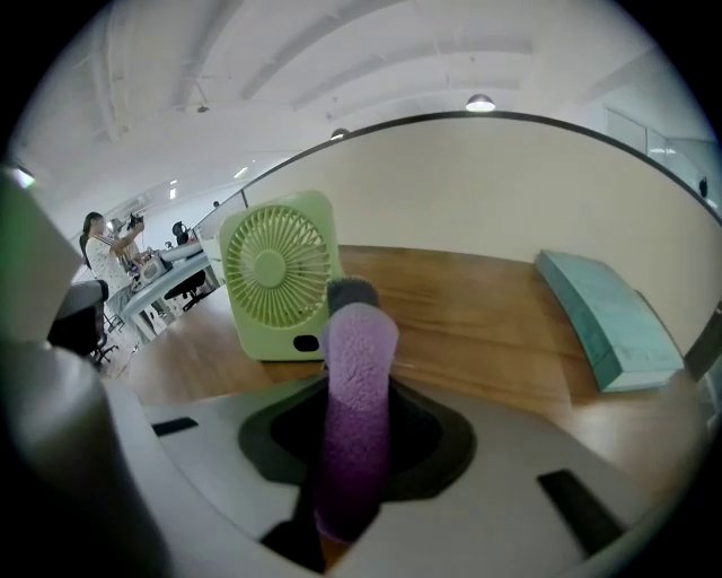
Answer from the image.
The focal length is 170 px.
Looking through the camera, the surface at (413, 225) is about 34.6 cm away.
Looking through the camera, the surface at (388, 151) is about 28.4 cm away.
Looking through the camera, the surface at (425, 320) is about 19.4 cm away.
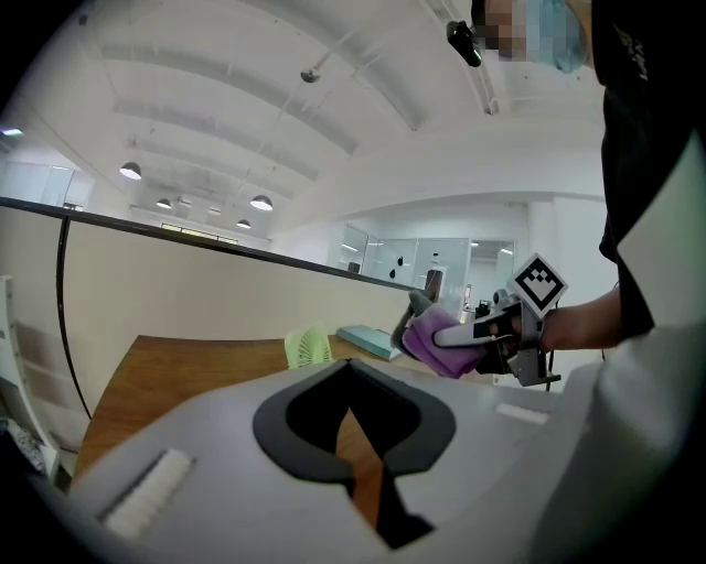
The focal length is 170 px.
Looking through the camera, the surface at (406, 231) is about 415.9 cm away.
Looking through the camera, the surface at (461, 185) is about 159.3 cm away.
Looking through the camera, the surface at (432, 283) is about 179.2 cm away.
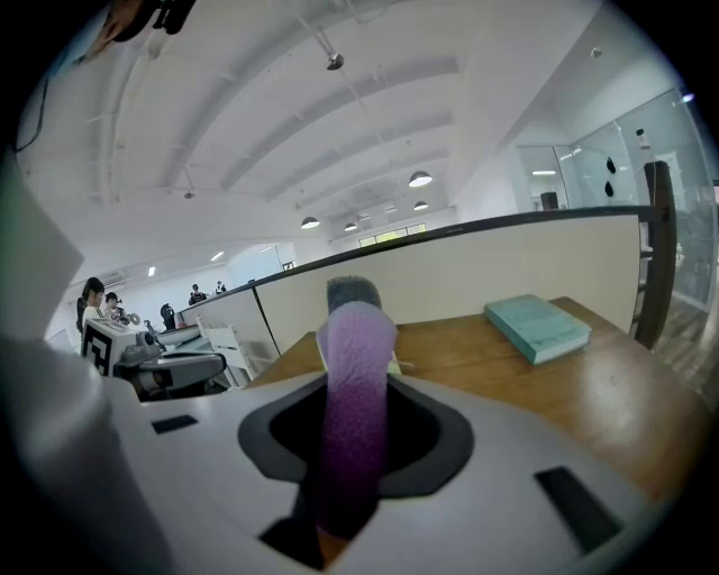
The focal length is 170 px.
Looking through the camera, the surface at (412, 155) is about 368.9 cm away.
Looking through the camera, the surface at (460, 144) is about 281.5 cm away.
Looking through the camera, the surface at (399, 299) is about 55.3 cm away.
